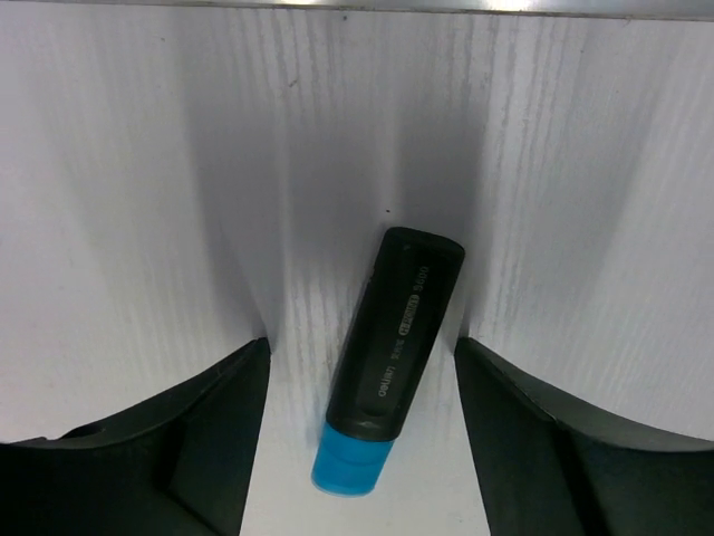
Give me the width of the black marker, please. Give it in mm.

27 mm

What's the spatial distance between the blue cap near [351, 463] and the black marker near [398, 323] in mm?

60 mm

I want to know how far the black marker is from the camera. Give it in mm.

131 mm

